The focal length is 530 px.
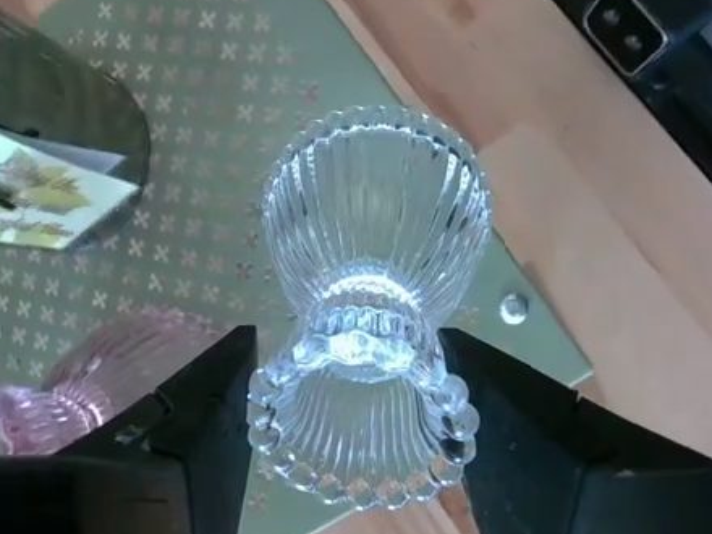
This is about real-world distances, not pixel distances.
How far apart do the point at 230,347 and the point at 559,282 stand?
26.8 centimetres

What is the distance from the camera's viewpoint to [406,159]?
129mm

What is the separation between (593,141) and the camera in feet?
1.058

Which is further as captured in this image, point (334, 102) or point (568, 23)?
point (568, 23)

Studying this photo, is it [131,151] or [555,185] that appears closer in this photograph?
[131,151]

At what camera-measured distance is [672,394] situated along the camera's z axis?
0.309 meters

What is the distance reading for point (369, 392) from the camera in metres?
0.096

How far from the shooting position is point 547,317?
174mm

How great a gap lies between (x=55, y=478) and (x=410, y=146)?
11.1 centimetres

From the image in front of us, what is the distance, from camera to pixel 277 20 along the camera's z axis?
192mm

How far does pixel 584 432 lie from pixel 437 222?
0.065 metres

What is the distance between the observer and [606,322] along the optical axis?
1.037 ft

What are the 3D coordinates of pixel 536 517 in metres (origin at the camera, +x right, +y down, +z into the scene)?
(0.024, 0.033, 0.072)

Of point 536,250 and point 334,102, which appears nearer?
point 334,102

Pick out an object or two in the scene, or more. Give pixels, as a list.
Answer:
- clear ribbed glass holder (366, 306)

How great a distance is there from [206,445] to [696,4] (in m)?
0.309

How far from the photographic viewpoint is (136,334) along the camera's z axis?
190mm

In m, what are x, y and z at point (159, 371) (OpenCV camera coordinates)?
(-0.073, 0.038, 0.186)
